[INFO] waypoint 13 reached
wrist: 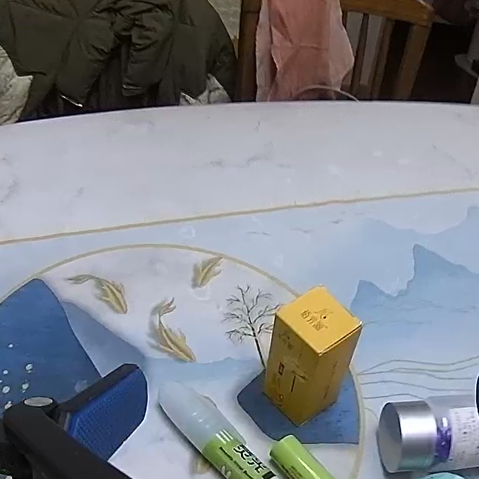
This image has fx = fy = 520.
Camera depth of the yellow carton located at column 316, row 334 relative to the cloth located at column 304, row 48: closer.
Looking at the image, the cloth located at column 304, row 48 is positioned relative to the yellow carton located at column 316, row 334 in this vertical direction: up.
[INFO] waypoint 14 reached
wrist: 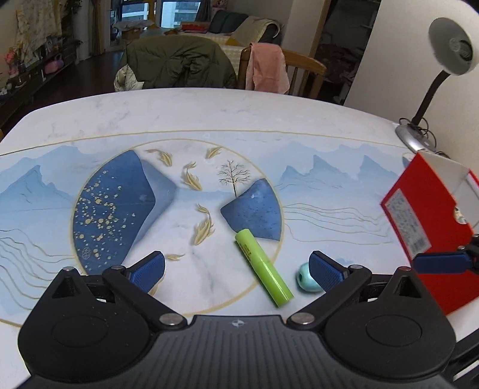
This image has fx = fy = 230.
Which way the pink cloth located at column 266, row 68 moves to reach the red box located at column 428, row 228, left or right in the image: right.
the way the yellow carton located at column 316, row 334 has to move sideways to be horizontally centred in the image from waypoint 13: left.
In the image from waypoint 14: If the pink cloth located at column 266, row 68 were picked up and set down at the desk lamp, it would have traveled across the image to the right.
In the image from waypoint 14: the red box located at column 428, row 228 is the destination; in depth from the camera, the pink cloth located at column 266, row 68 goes closer
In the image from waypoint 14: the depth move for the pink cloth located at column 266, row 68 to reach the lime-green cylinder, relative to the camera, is closer
